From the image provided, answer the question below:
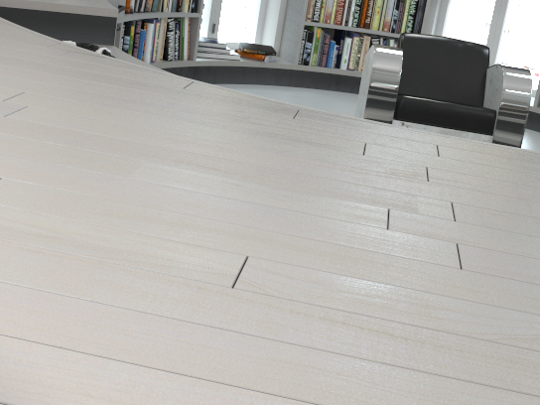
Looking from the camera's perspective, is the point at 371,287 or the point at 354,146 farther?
the point at 354,146

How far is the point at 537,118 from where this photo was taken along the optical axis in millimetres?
6449

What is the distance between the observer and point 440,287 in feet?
4.58

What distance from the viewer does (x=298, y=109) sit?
8.25ft

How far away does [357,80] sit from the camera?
677 cm

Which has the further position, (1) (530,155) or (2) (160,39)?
(2) (160,39)

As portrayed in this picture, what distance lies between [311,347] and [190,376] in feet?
0.60

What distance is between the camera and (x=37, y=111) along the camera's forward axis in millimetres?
2037

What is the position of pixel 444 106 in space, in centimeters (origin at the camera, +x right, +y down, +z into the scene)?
(89, -49, 447)

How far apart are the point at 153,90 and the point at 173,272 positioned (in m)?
1.25

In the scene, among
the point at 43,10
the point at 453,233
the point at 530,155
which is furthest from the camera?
the point at 43,10

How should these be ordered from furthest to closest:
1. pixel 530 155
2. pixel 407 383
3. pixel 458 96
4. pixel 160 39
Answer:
pixel 160 39
pixel 458 96
pixel 530 155
pixel 407 383

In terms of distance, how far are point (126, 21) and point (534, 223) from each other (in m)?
3.88

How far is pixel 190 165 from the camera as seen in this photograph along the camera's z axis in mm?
1816

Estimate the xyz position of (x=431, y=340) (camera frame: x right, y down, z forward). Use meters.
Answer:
(0.22, 0.19, 1.21)

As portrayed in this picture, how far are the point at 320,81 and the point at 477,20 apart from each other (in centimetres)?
2468

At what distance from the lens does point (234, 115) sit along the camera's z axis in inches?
91.1

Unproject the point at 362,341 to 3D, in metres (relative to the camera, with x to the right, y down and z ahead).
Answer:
(0.12, 0.18, 1.17)

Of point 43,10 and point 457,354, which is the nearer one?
point 457,354

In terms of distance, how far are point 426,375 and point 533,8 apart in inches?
1213

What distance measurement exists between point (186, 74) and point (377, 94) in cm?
201

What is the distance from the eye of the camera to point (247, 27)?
27.0m

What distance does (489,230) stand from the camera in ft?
5.61
